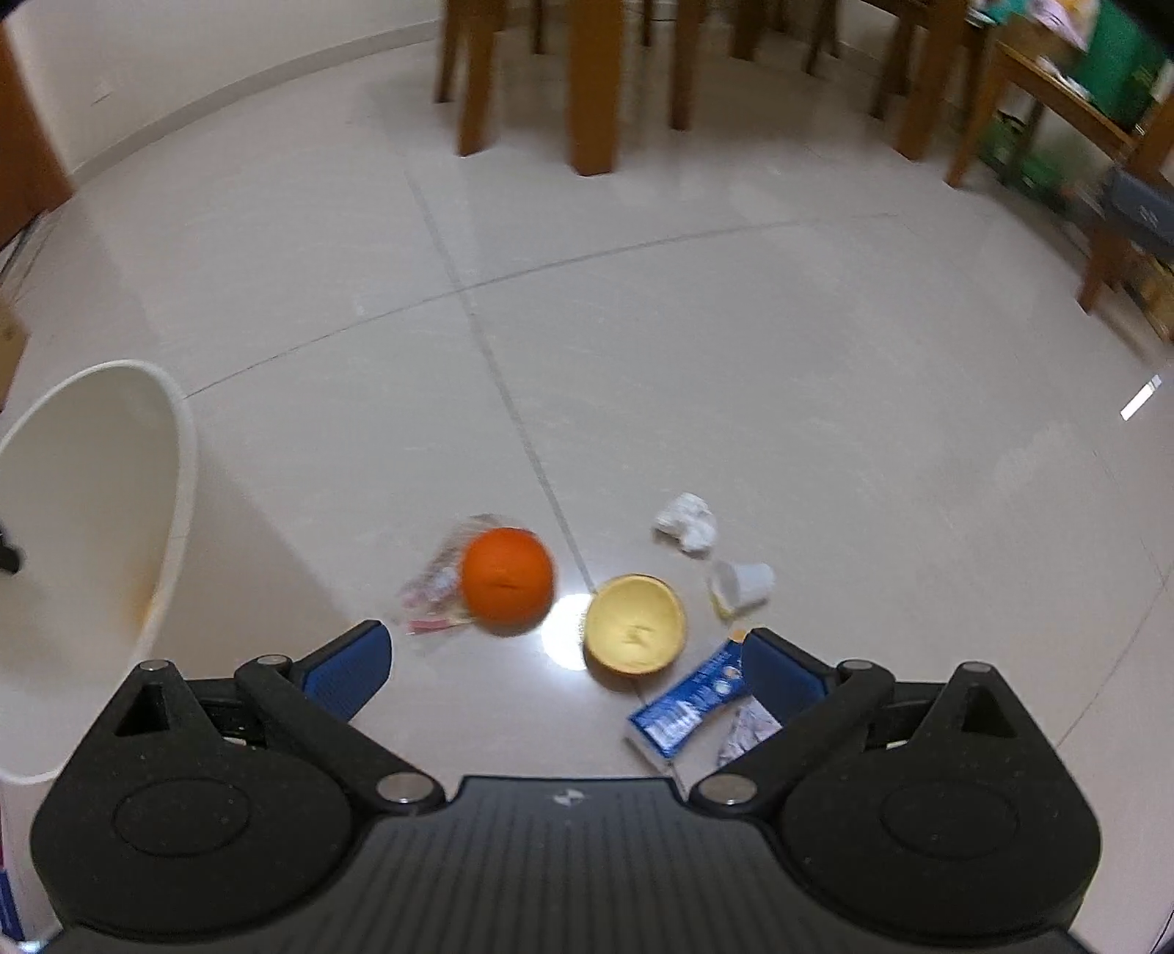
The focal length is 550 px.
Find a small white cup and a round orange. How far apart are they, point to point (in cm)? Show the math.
Small white cup: pixel (739, 588), depth: about 41.2 cm
Round orange: pixel (507, 571), depth: about 40.5 cm
Gap across the image: about 18.1 cm
Depth gap = 41.2 - 40.5 = 0.7 cm
Total distance = sqrt(gap across the image^2 + depth gap^2) = sqrt(18.1^2 + 0.7^2) = 18.1 cm
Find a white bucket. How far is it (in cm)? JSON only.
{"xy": [100, 465], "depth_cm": 27.0}
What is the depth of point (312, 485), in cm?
49.7
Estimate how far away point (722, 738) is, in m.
0.387
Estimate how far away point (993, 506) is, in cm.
47.2
